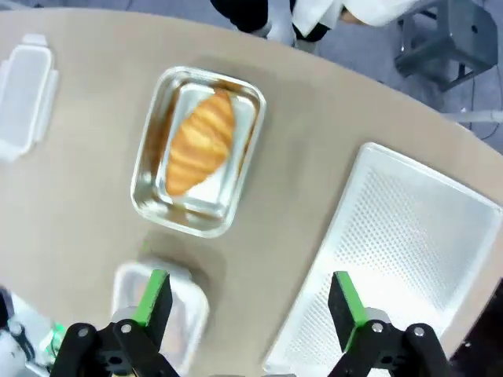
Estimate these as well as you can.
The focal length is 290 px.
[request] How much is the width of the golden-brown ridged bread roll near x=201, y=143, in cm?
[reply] Approx. 6.8 cm
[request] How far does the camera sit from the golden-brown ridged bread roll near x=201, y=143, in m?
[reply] Approx. 0.318 m
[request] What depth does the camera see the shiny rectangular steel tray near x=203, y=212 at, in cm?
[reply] Approx. 38.2 cm
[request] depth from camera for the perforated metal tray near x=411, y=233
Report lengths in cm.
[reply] Approx. 37.8 cm
